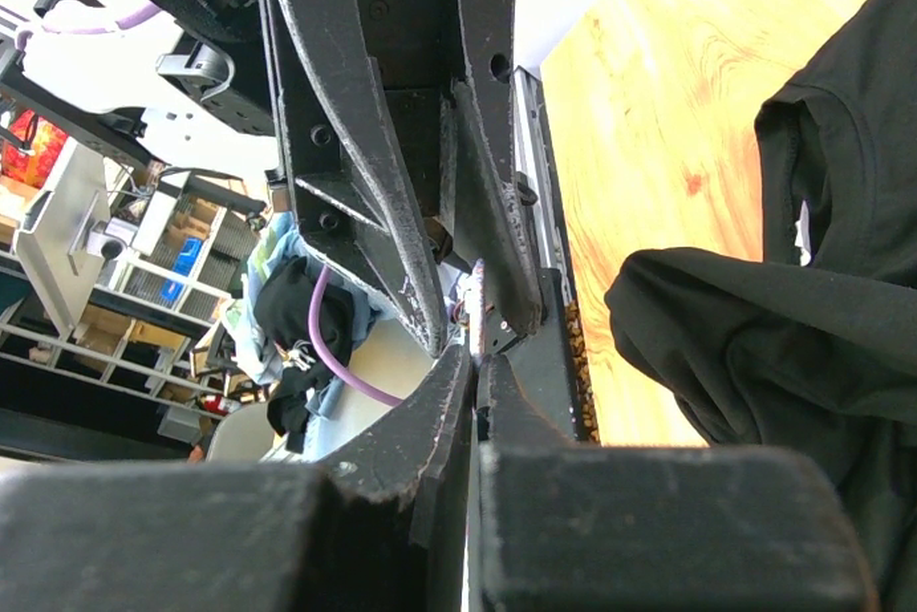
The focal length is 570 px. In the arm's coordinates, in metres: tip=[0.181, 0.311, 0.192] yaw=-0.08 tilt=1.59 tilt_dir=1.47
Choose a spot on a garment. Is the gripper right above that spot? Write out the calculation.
Garment: at (824, 359)
Going straight down, the gripper lands at: (819, 515)
Gap right in the picture ≈ 0.039 m
Gap up in the picture ≈ 0.037 m
Picture right, in the arm's axes = (cos(yaw), sin(yaw)) = (cos(-0.08), sin(-0.08)) = (0.997, -0.080)
Picture up, in the arm's axes = (-sin(yaw), cos(yaw)) = (0.080, 0.997)
Move = gap right × picture right + gap up × picture up = 0.039 × (0.997, -0.080) + 0.037 × (0.080, 0.997) = (0.042, 0.034) m
Goal = tip + move = (0.181, 0.311) + (0.042, 0.034) = (0.223, 0.345) m
Length of the move = √(0.042² + 0.034²) = 0.054 m
Lined up (within 0.02 m)? 0.054 ≥ 0.02, so no
